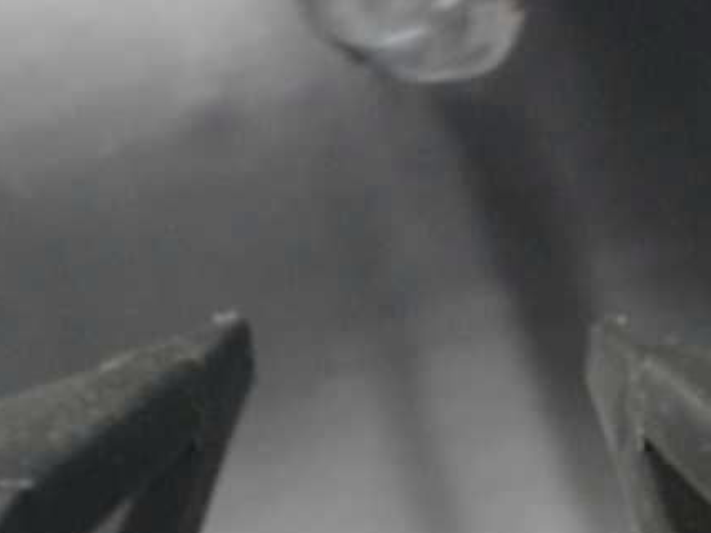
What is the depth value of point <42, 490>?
Depth: 9.2 cm.

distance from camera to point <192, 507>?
13.4 cm or so.

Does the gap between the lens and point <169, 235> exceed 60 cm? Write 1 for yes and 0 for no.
0

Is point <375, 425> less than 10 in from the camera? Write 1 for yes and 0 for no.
0

